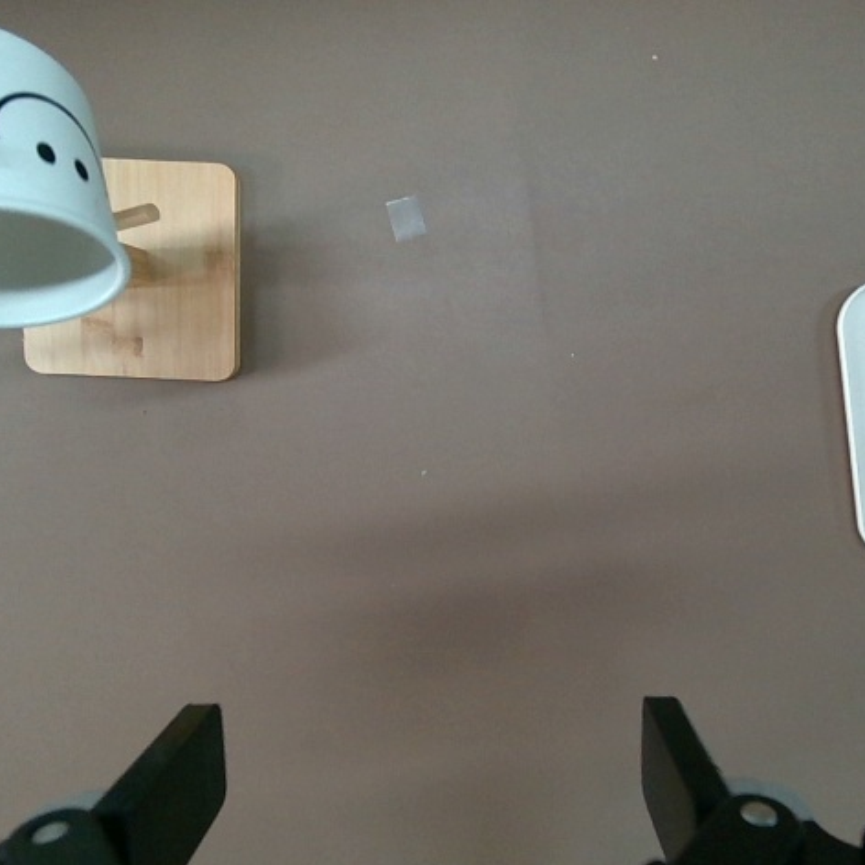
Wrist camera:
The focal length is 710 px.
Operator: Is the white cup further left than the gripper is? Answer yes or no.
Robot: yes
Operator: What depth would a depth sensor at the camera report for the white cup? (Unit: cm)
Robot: 25.5cm
